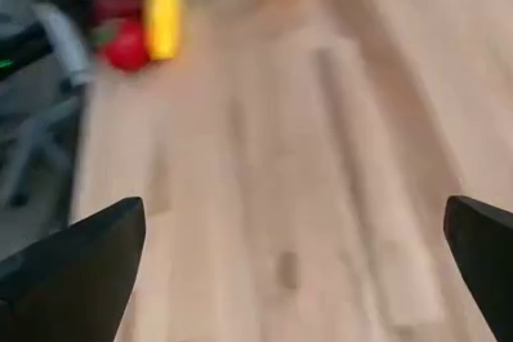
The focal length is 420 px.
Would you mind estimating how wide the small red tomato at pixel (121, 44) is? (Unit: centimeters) 5.7
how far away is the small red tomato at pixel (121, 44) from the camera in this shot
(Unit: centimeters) 52.7
